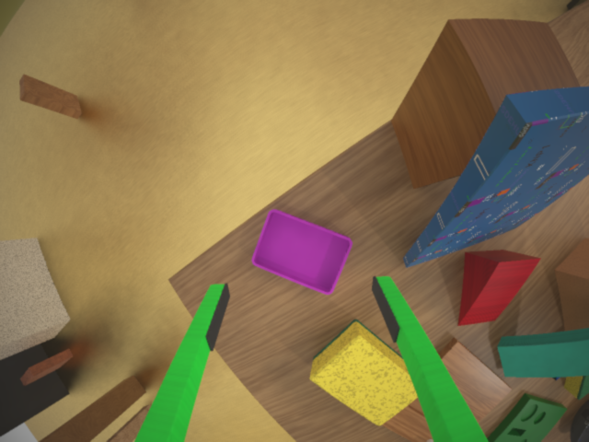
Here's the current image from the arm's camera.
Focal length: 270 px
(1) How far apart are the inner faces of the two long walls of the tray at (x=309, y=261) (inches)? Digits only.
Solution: 1.9
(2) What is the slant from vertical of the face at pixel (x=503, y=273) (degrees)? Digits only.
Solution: 51
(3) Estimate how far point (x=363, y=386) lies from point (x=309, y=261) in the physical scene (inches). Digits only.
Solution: 4.7
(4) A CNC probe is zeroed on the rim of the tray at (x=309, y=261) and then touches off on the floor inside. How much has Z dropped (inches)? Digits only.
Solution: 0.4
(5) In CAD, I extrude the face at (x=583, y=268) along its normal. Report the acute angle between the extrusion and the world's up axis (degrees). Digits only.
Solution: 90
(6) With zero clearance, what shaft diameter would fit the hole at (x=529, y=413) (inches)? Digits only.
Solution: 1.1
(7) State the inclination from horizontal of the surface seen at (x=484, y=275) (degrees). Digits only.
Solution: 89
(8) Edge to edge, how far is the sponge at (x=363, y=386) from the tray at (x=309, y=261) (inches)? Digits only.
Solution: 1.4
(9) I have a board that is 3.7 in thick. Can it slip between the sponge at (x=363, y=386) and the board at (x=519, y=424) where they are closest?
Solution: yep
